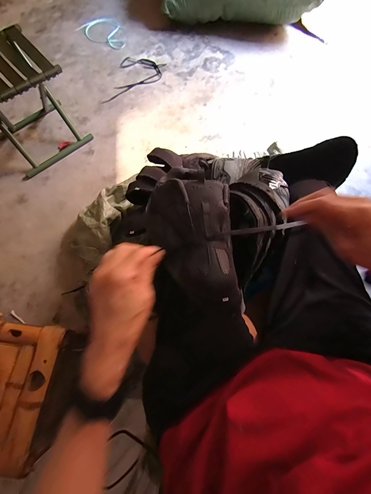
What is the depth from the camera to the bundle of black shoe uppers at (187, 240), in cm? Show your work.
Edges: (156, 148), (241, 313)
Real span parallel to the image plane ~ 30.8 cm
Span in pixels = sqrt((241 - 156)**2 + (313 - 148)**2) = 186 px
Focal length ~ 240 px
Distance = focal length * real span / span in pixels = 240 * 30.8 / 186 = 39.7 cm
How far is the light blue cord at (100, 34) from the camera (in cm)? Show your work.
Edges: (77, 28), (125, 45)
Real span parallel to the image plane ~ 25.6 cm
Span in pixels = sqrt((125 - 77)**2 + (45 - 28)**2) = 51 px
Distance = focal length * real span / span in pixels = 240 * 25.6 / 51 = 120.5 cm
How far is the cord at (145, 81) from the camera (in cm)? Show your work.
Edges: (103, 101), (161, 76)
Real span parallel to the image plane ~ 29.9 cm
Span in pixels = sqrt((161 - 103)**2 + (101 - 76)**2) = 63 px
Distance = focal length * real span / span in pixels = 240 * 29.9 / 63 = 113.9 cm
